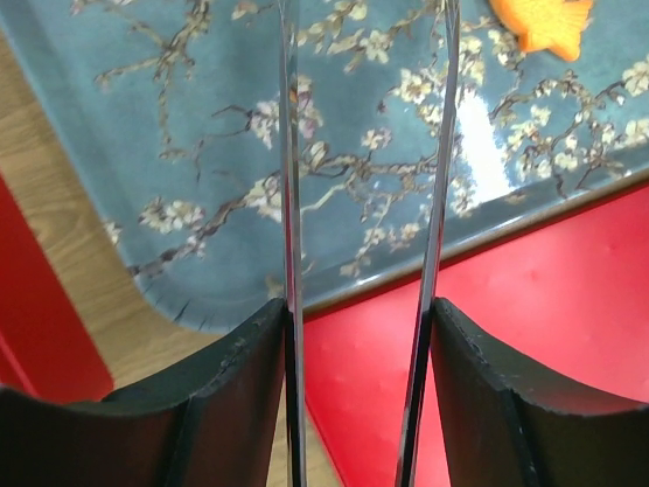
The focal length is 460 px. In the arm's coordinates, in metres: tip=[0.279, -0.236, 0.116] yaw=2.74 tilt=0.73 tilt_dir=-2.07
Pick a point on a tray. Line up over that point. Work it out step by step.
Tray: at (151, 70)
Going straight down, the gripper lands at: (345, 259)
Offset right in the picture ≈ -0.095 m
Offset up in the picture ≈ 0.098 m
Picture right, in the arm's axes = (cos(yaw), sin(yaw)) = (cos(2.74), sin(2.74)) = (-0.920, 0.391)
Picture up, in the arm's axes = (-sin(yaw), cos(yaw)) = (-0.391, -0.920)
Move = offset right × picture right + offset up × picture up = -0.095 × (-0.920, 0.391) + 0.098 × (-0.391, -0.920) = (0.049, -0.127) m
Goal = tip + move = (0.279, -0.236) + (0.049, -0.127) = (0.328, -0.363) m
Length of the move = √(0.049² + (-0.127)²) = 0.136 m
Lined up to begin with (within 0.02 m)? 0.136 ≥ 0.02, so no
